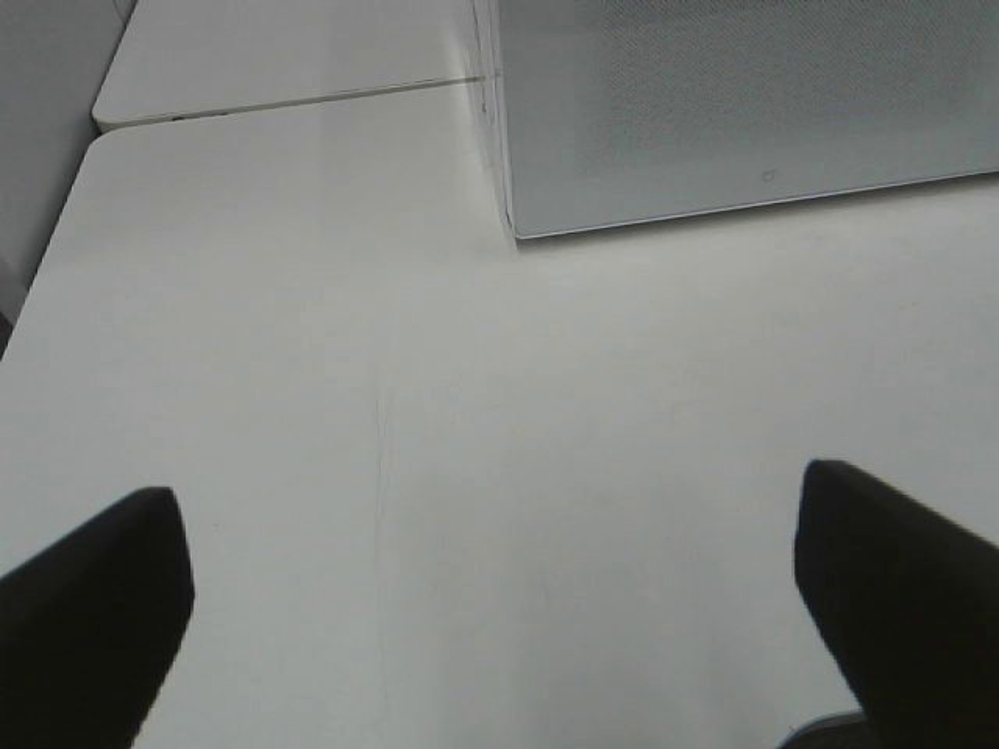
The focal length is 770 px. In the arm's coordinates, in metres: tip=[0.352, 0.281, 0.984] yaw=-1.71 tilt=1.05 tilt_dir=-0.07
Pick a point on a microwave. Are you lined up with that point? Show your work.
Microwave: pixel (632, 110)
Where the gripper would land if lowered vertically: below the image
Gap right in the image ≈ 0.067 m
Gap up in the image ≈ 0.346 m
Image right, in the arm's axes = (cos(yaw), sin(yaw)) = (cos(-1.71), sin(-1.71)) = (-0.139, -0.990)
Image up, in the arm's axes = (-sin(yaw), cos(yaw)) = (0.990, -0.139)
Move = gap right · image right + gap up · image up = 0.067 · (-0.139, -0.990) + 0.346 · (0.990, -0.139) = (0.333, -0.114) m
Goal = tip + move = (0.352, 0.281) + (0.333, -0.114) = (0.685, 0.167) m
Length of the move = √(0.333² + (-0.114)²) = 0.352 m
Lined up (within 0.02 m)? 0.352 ≥ 0.02, so no
